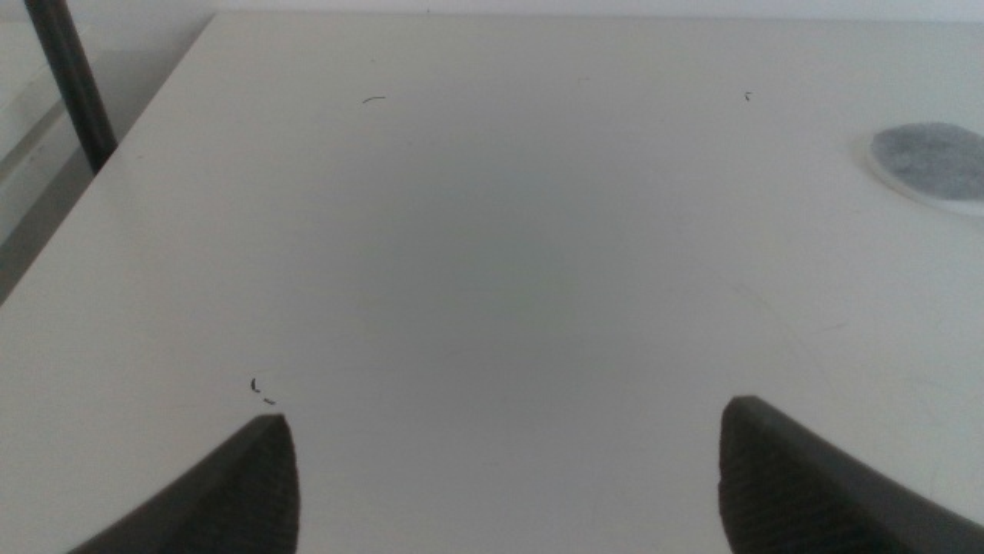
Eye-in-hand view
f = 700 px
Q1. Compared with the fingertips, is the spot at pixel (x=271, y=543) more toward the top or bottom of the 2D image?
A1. bottom

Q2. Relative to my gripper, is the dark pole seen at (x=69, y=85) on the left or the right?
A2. left

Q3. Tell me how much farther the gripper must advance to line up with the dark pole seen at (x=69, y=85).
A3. approximately 0.294 meters

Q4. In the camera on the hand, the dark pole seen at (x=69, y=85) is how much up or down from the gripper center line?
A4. 0.034 meters up

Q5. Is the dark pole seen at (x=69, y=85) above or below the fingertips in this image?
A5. above

